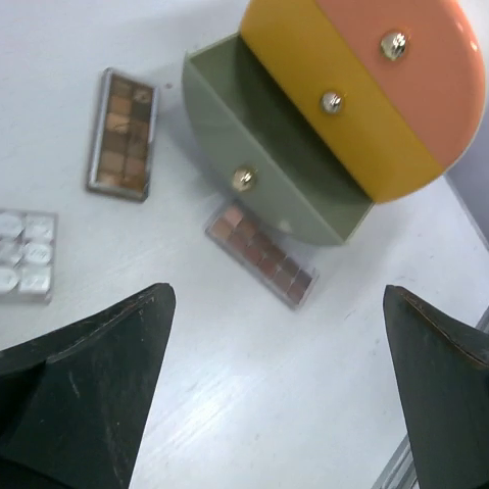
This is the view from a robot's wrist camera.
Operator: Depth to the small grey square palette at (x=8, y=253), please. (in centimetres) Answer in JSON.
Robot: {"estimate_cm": 29.7}
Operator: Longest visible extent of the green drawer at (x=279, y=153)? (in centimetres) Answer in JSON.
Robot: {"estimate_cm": 21.1}
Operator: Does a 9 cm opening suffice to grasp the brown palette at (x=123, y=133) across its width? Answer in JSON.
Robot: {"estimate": true}
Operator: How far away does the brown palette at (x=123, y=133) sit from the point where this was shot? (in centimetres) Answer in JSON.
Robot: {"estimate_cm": 37.8}
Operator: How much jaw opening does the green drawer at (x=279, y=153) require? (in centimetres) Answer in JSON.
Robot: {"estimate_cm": 11.4}
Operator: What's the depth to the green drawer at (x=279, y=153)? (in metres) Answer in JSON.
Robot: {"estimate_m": 0.367}
